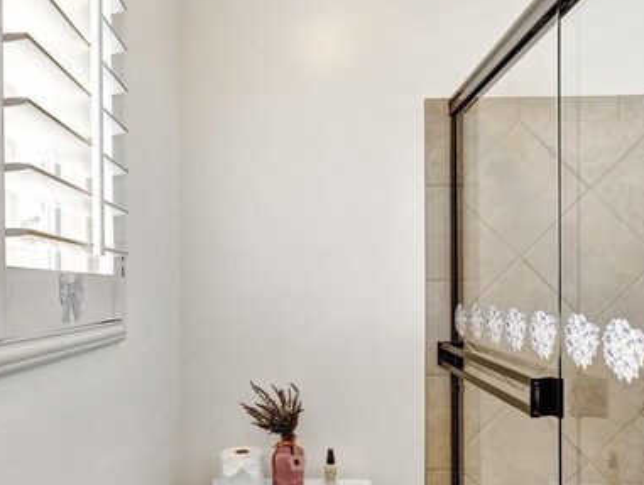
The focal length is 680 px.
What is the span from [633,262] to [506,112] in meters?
0.69

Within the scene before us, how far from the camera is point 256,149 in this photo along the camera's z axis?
2057mm

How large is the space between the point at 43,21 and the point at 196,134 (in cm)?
119

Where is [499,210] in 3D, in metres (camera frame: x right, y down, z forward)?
(0.40, -0.07, 1.64)

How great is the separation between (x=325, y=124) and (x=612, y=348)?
122cm

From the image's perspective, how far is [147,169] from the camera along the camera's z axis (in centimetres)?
163

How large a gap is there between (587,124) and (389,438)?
3.84 ft

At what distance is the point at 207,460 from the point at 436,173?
1.09m

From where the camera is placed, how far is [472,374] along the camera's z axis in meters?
1.76

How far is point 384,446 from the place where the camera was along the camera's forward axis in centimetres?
201

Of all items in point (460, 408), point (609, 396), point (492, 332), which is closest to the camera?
point (609, 396)

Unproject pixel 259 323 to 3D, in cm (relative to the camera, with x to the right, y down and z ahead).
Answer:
(-19, 24, 203)

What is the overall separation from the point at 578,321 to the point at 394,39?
119cm

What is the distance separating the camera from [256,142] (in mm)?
2058

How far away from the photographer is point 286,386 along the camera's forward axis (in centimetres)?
201

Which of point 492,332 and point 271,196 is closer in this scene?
point 492,332

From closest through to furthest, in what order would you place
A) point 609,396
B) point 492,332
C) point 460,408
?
point 609,396 < point 492,332 < point 460,408

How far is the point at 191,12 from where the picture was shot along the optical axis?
2.07 m

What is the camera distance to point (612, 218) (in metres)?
1.04

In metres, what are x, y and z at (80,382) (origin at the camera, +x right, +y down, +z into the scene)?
(-0.39, 0.22, 1.05)

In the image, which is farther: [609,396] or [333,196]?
[333,196]

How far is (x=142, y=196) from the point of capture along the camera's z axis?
158cm

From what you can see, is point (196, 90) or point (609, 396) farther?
point (196, 90)
